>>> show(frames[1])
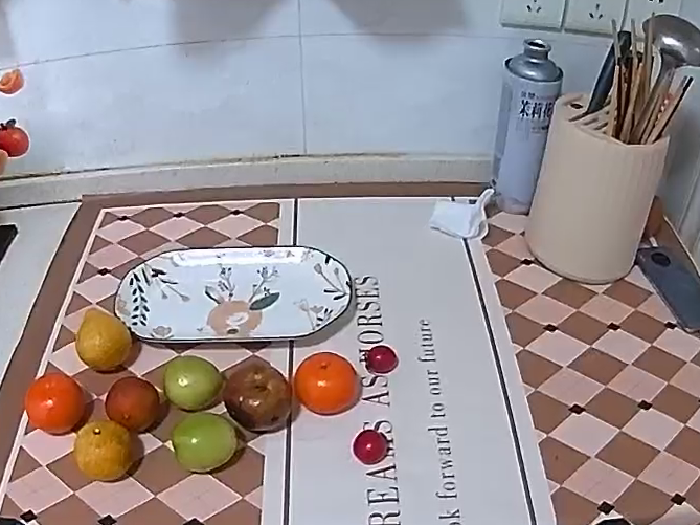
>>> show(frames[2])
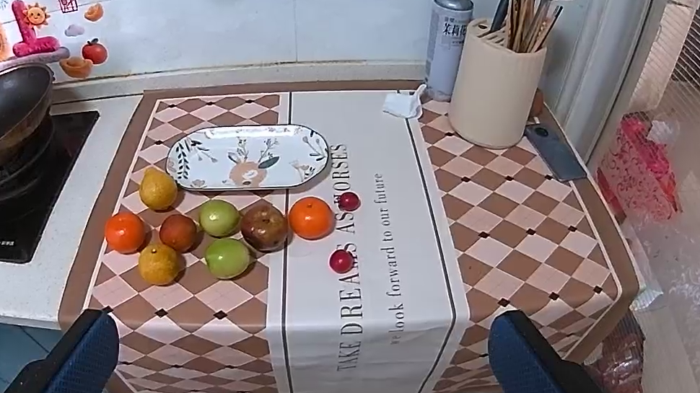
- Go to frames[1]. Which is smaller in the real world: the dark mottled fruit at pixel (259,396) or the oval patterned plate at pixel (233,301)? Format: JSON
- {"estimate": "dark mottled fruit"}
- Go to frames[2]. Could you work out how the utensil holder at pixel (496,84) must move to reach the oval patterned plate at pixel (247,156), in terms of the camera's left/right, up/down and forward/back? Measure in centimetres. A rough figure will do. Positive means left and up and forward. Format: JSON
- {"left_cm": 42, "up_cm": -12, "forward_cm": 9}
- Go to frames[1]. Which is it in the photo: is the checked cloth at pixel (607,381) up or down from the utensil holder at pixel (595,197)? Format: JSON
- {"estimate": "down"}
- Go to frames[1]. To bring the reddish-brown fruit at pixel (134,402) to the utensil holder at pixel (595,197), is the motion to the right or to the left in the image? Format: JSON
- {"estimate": "right"}
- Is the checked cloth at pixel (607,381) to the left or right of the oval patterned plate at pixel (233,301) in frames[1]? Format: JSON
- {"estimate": "right"}
